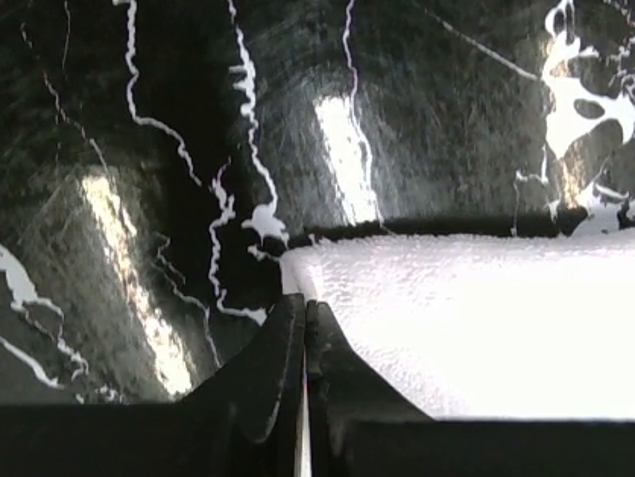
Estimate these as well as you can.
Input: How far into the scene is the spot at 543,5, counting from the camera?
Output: 15.1 centimeters
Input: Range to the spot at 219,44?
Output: 14.0 centimeters
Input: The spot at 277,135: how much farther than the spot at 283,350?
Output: 4.5 centimeters
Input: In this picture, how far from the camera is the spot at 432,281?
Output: 16.8 centimeters
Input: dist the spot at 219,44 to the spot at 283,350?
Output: 7.6 centimeters
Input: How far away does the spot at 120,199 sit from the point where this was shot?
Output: 14.8 centimeters
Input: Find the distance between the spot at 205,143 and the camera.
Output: 14.7 centimeters
